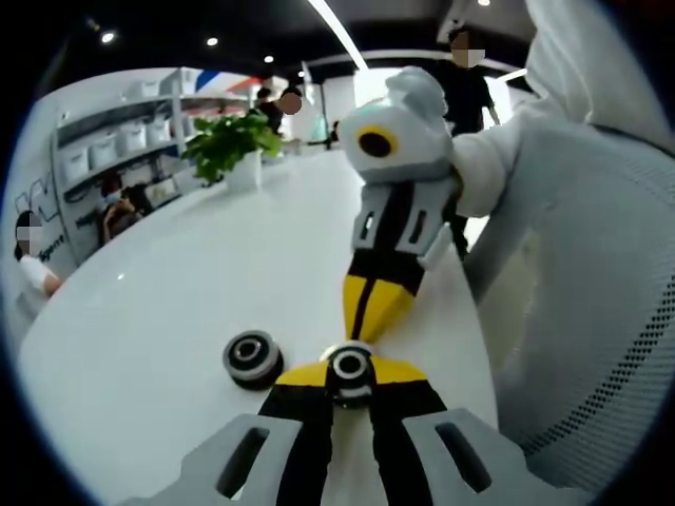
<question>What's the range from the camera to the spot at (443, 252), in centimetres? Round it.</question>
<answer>Approximately 14 centimetres.</answer>
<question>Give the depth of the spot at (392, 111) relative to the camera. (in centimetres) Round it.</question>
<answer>I'd estimate 11 centimetres.</answer>
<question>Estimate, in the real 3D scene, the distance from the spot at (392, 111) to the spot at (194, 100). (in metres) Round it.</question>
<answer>Estimated: 2.87 metres.</answer>
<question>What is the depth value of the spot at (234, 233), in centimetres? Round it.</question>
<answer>About 37 centimetres from the camera.</answer>
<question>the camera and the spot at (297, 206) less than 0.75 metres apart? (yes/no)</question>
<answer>Yes</answer>
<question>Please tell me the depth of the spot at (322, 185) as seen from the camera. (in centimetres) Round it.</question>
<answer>Roughly 60 centimetres from the viewpoint.</answer>
